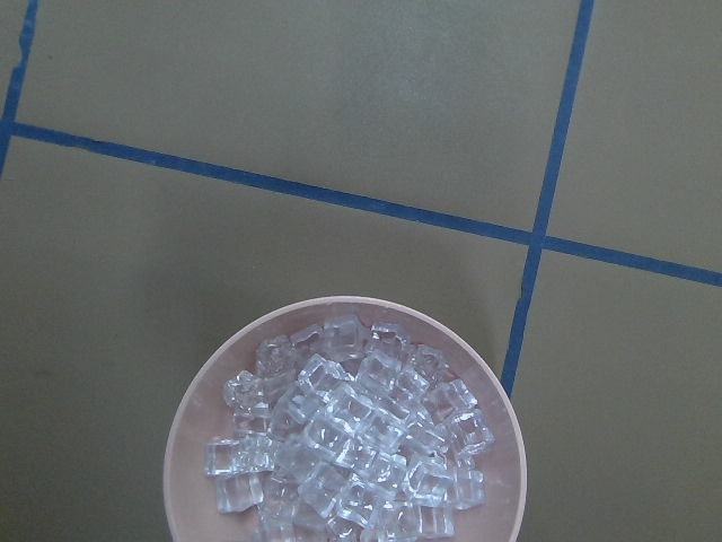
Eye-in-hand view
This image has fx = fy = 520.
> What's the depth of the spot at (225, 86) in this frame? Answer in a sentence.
Looking through the camera, the spot at (225, 86) is about 15.4 in away.
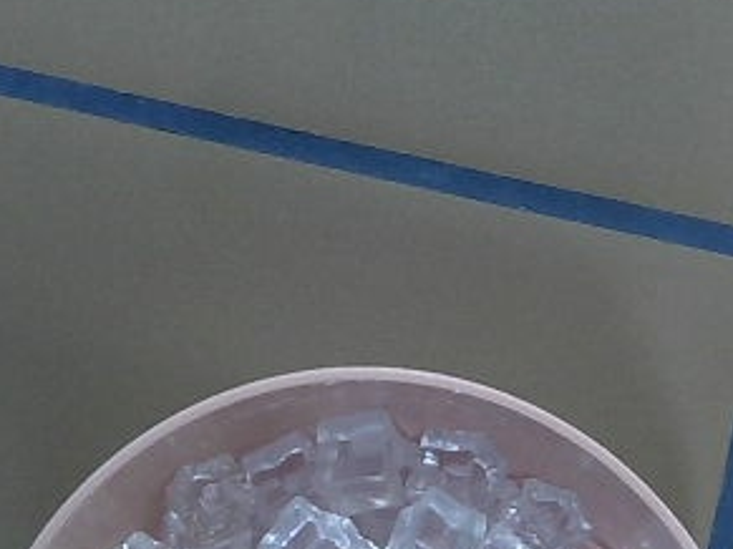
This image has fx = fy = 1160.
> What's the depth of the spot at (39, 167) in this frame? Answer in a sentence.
Looking through the camera, the spot at (39, 167) is about 15.6 in away.
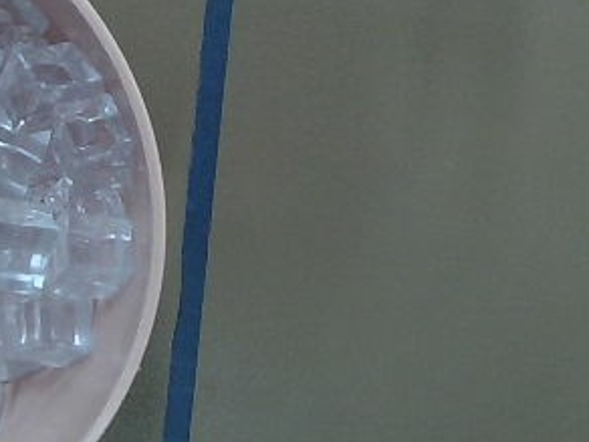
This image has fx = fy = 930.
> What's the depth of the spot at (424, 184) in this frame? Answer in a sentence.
Looking through the camera, the spot at (424, 184) is about 14.0 in away.
